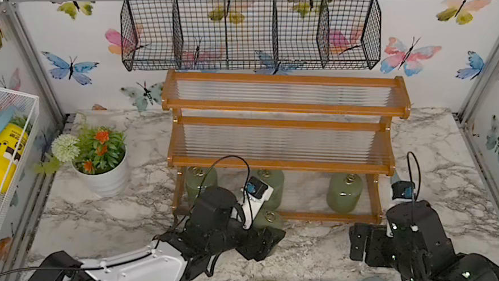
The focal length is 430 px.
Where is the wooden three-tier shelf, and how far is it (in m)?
(320, 147), 1.165 m
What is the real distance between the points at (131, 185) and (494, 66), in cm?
98.2
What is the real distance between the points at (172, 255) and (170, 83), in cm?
39.9
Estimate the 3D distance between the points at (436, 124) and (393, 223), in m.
0.72
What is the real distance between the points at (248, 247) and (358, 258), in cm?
19.9
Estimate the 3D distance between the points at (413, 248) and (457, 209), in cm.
52.5
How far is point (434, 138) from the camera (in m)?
1.19
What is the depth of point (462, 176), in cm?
110.8
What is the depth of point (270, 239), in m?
0.79
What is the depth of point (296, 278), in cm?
93.0
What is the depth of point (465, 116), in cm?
124.5
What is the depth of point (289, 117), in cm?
123.6
